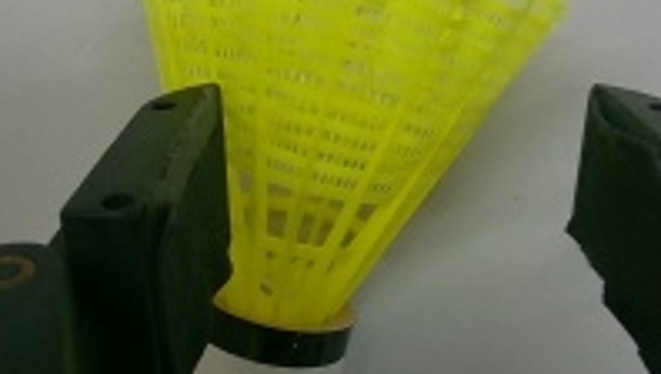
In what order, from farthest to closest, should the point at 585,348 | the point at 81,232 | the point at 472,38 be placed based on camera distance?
the point at 585,348
the point at 472,38
the point at 81,232

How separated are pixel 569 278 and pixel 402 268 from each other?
0.031 metres

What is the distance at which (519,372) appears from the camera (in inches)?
5.26

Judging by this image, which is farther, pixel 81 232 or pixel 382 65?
pixel 382 65

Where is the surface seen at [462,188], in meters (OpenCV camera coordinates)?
(0.024, 0.000, 0.133)

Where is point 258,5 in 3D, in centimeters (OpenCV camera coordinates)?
(-1.0, -2.4, 9.7)

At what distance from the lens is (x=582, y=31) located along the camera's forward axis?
130 mm

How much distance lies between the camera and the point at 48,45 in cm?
13.9

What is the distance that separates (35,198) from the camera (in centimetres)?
14.0

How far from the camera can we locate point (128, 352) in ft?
0.252

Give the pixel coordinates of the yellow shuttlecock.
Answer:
(342, 121)

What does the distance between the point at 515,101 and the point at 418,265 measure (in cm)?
3.5

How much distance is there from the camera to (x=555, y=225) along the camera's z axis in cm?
13.2

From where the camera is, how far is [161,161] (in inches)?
3.22

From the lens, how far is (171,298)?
7.7 centimetres

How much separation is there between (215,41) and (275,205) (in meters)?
0.024

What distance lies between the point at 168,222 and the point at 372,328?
6.9 cm

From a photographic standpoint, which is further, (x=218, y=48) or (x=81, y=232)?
(x=218, y=48)
